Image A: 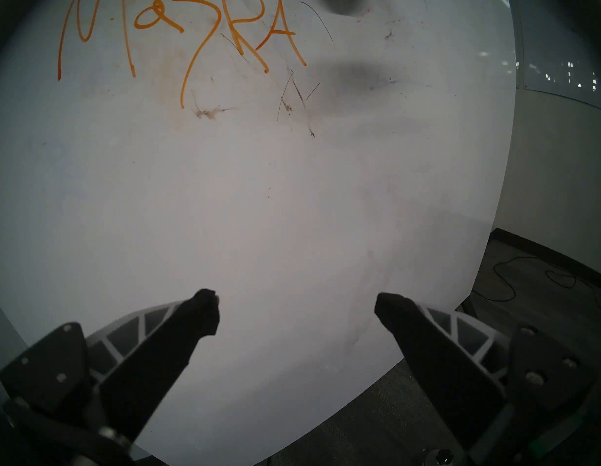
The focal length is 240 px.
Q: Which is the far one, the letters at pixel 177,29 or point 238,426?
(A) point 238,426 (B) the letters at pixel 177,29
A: A
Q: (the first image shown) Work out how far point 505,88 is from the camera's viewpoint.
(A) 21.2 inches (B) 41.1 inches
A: A
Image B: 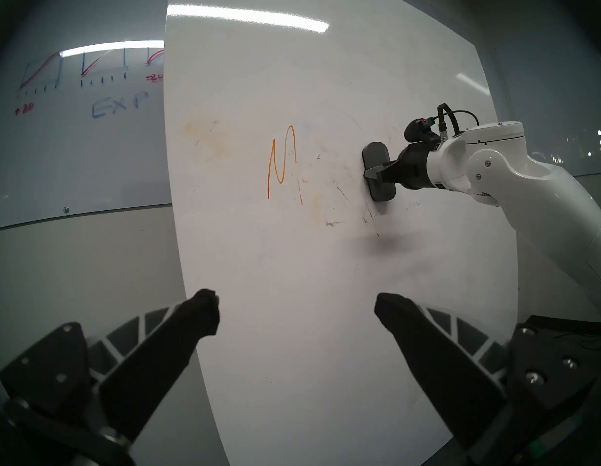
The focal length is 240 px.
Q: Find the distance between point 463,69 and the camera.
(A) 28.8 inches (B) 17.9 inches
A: A
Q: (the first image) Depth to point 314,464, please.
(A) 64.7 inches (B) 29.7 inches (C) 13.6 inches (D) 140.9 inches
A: B
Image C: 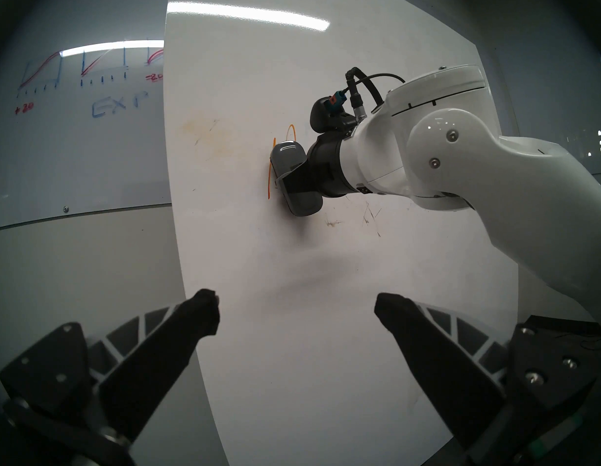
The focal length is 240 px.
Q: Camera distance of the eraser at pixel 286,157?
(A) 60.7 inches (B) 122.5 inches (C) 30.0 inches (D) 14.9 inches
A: D
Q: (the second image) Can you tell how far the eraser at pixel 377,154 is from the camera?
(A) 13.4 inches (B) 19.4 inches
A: B
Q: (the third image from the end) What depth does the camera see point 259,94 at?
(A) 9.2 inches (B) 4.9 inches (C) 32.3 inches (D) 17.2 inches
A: A
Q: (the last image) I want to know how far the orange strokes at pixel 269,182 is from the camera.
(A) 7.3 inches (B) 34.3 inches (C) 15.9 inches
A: C
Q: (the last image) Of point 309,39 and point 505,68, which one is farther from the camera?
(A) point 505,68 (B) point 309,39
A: A
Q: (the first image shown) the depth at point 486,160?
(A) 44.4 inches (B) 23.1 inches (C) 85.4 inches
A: B
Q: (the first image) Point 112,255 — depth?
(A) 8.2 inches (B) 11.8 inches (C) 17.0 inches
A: A
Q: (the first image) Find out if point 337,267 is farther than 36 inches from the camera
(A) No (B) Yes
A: A
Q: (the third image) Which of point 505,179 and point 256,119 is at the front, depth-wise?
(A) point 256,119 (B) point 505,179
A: B
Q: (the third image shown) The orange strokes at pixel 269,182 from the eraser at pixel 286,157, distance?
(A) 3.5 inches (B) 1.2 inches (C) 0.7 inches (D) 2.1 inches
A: D
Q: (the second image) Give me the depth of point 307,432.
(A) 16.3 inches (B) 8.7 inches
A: A
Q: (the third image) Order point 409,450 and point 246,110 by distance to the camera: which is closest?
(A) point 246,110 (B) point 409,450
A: A
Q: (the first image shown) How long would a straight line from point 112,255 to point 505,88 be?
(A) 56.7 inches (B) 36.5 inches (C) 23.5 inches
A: B
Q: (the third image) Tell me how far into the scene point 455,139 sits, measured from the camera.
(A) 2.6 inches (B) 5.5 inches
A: B
